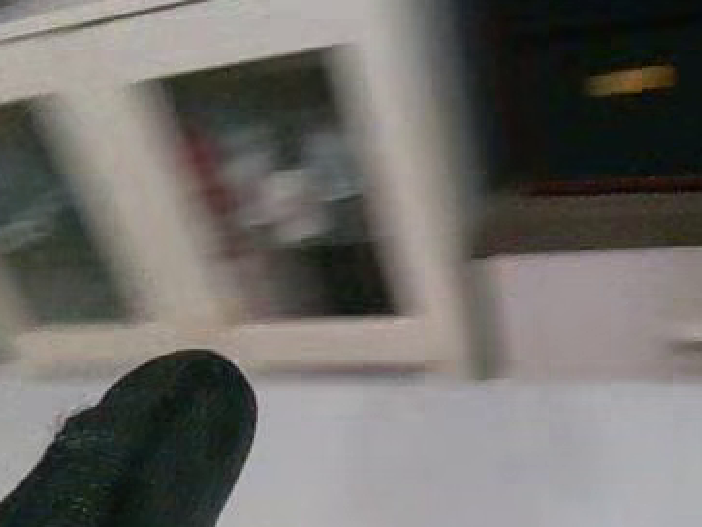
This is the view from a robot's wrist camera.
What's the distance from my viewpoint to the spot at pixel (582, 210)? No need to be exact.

~80 cm

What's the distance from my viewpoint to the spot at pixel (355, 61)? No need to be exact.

~78 cm

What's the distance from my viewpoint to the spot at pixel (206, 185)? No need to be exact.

~94 cm

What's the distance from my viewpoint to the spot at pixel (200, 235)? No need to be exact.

~94 cm

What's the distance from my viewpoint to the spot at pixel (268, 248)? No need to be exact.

~96 cm

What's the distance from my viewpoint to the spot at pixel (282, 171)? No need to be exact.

~90 cm

